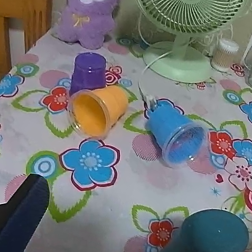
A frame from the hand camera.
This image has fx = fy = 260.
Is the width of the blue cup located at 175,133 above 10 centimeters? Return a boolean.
False
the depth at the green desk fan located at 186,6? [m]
0.450 meters
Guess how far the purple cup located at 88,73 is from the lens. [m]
0.413 meters
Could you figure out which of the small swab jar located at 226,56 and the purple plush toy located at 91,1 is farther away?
The small swab jar
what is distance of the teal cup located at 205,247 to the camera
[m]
0.183 meters
